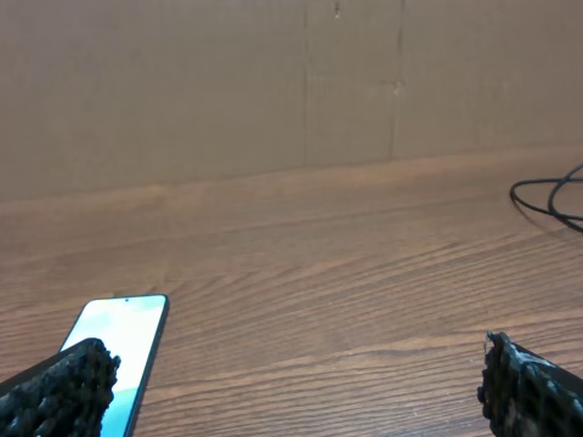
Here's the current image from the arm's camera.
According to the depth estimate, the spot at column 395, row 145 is 66 centimeters from the camera.
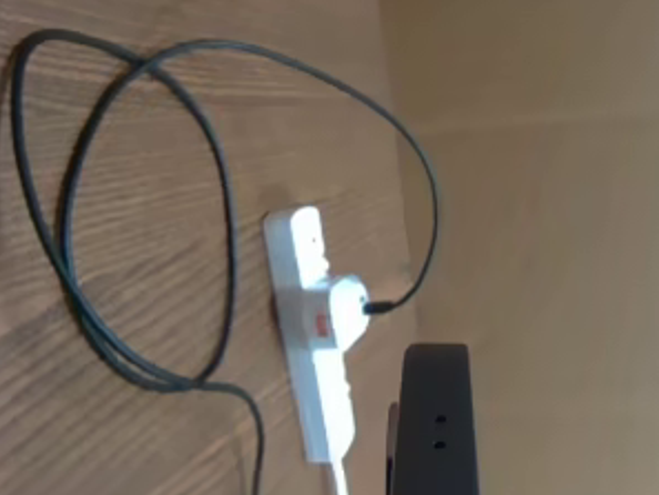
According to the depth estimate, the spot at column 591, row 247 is 86 centimeters from the camera.
